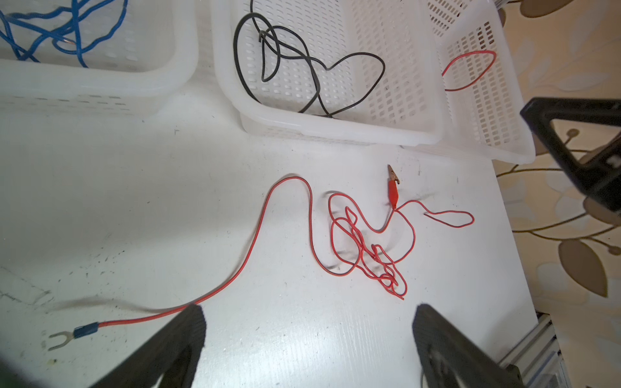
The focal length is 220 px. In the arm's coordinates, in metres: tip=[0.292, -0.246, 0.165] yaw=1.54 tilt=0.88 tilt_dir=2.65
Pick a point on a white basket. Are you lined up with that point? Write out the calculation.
White basket: at (141, 65)
Spot straight below the gripper: (237, 287)
Error right in the picture ≈ -0.115 m
Error up in the picture ≈ 0.201 m
Picture right, in the arm's axes = (cos(yaw), sin(yaw)) = (cos(1.54), sin(1.54)) = (0.031, 1.000)
Picture up, in the arm's axes = (-sin(yaw), cos(yaw)) = (-1.000, 0.031)
Move = error right × picture right + error up × picture up = -0.115 × (0.031, 1.000) + 0.201 × (-1.000, 0.031) = (-0.205, -0.109) m
Goal = tip + move = (0.292, -0.246) + (-0.205, -0.109) = (0.087, -0.355) m
Length of the move = √((-0.205)² + (-0.109)²) = 0.232 m
Lined up (within 0.02 m)? 0.232 ≥ 0.02, so no
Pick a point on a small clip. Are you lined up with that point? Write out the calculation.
Small clip: at (68, 334)
Spot straight below the gripper: (237, 287)
Error right in the picture ≈ -0.121 m
Error up in the picture ≈ -0.026 m
Picture right, in the arm's axes = (cos(yaw), sin(yaw)) = (cos(1.54), sin(1.54)) = (0.031, 1.000)
Picture up, in the arm's axes = (-sin(yaw), cos(yaw)) = (-1.000, 0.031)
Move = error right × picture right + error up × picture up = -0.121 × (0.031, 1.000) + (-0.026) × (-1.000, 0.031) = (0.022, -0.122) m
Goal = tip + move = (0.292, -0.246) + (0.022, -0.122) = (0.314, -0.368) m
Length of the move = √(0.022² + (-0.122)²) = 0.124 m
Lined up (within 0.02 m)? 0.124 ≥ 0.02, so no
